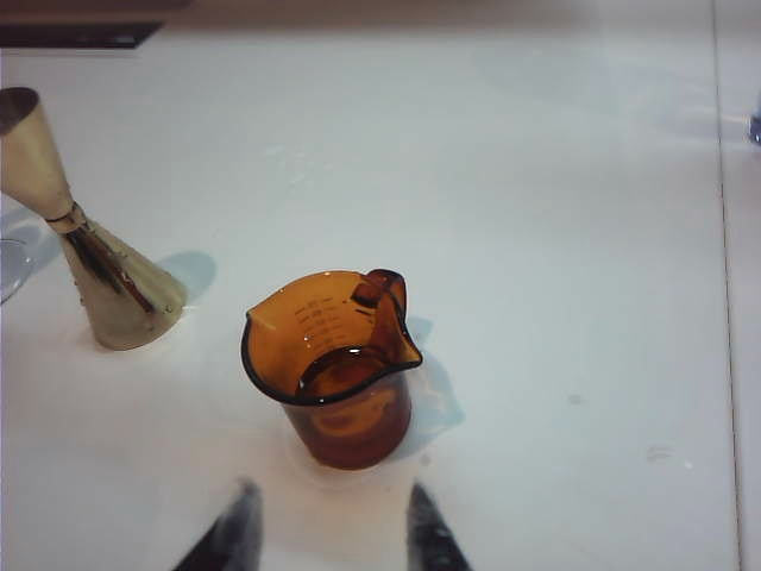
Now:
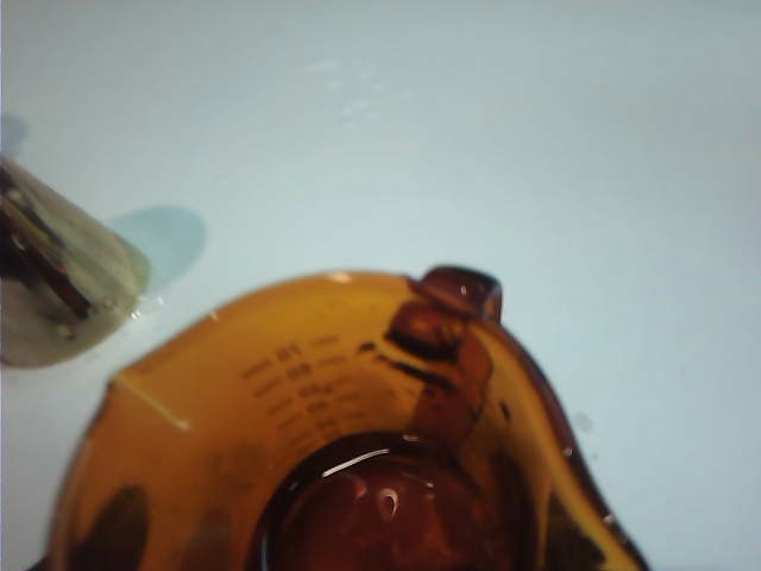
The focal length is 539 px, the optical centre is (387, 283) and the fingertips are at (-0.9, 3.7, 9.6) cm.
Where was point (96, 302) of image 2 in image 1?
[162, 309]
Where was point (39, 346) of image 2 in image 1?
[134, 335]
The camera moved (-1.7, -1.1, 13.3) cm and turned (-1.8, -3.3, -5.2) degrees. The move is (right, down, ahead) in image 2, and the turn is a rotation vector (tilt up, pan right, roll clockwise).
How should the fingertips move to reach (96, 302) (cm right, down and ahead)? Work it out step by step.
Same point in image 1: (162, 309)
Lens distortion: small
Corrected for the turn = (162, 309) rotated by (1.8, 3.3, 5.2) degrees = (197, 273)
Shift in x = 197 - 96 = 101 px
Pixels from centre = 197 - 387 = -190 px
Depth = (focal length * move right - pixels from centre * move ahead) / shift = (539 * (-1.7) - (-190) * 13.3) / 101 = (-916.3 - (-2527)) / 101 = 1610.7 / 101 = 15.9 cm
Right of the camera = (x - centre x) * depth / focal length = (96 - 387) * 15.9 / 539 = -8.6 cm
Down from the camera = (y - centre y) * depth / focal length = (302 - 283) * 15.9 / 539 = 0.6 cm
From the fingertips = (right, down, depth) - fingertips = (-8.6, 0.6, 15.9) - (-0.9, 3.7, 9.6) = (-7.7, -3.1, 6.3) cm
Between the fingers? no
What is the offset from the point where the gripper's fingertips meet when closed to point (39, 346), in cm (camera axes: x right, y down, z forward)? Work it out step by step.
Same point in image 1: (134, 335)
Lens distortion: small
Corrected for the turn = (134, 335) rotated by (1.8, 3.3, 5.2) degrees = (169, 296)
Shift in x = 169 - 39 = 130 px
Pixels from centre = 169 - 387 = -218 px
Depth = (focal length * move right - pixels from centre * move ahead) / shift = (539 * (-1.7) - (-218) * 13.3) / 130 = (-916.3 - (-2899.4)) / 130 = 1983.1 / 130 = 15.3 cm
Right of the camera = (x - centre x) * depth / focal length = (39 - 387) * 15.3 / 539 = -9.9 cm
Down from the camera = (y - centre y) * depth / focal length = (346 - 283) * 15.3 / 539 = 1.8 cm
From the fingertips = (right, down, depth) - fingertips = (-9.9, 1.8, 15.3) - (-0.9, 3.7, 9.6) = (-9.0, -1.9, 5.7) cm
Between the fingers? no
